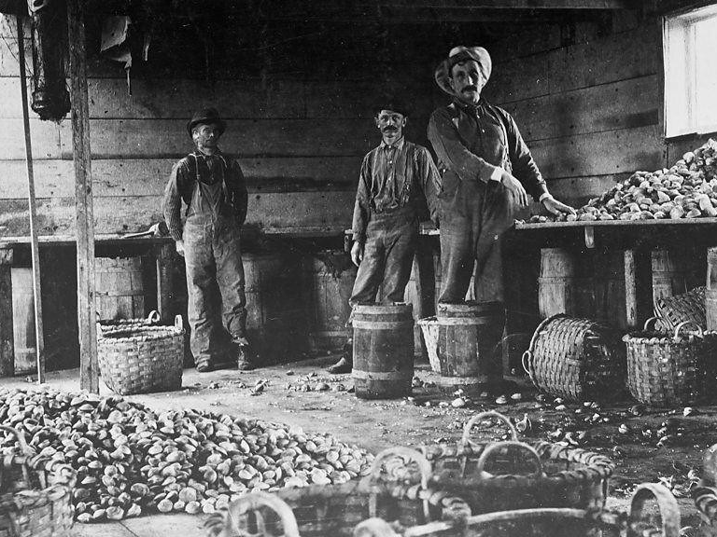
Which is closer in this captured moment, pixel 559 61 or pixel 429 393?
pixel 429 393

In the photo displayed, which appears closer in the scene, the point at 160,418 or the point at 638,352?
the point at 160,418

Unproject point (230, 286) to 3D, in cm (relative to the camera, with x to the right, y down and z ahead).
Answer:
(-99, 14, 682)

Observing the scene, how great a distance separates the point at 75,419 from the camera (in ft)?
12.9

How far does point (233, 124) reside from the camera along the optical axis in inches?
335

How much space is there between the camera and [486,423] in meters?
4.54

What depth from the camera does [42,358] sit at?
4.91 m

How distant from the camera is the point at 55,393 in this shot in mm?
4238

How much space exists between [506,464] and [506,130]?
2946mm

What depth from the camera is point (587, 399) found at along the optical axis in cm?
494

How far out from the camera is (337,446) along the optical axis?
12.8ft

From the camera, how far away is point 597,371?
16.3ft

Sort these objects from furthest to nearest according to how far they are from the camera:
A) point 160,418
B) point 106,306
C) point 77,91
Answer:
1. point 106,306
2. point 77,91
3. point 160,418

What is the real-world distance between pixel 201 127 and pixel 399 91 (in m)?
2.68

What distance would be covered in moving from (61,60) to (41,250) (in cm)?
184

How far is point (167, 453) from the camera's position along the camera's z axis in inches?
140

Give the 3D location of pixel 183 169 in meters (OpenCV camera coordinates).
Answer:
(-1.32, -0.75, 6.68)

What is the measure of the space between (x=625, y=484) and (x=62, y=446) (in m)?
2.27

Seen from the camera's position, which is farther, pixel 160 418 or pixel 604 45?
pixel 604 45

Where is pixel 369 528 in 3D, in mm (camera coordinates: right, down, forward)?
(26, 619, 2098)

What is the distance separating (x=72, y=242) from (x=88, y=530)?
4017mm

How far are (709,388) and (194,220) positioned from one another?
153 inches

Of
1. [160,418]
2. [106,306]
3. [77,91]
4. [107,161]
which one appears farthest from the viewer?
[107,161]
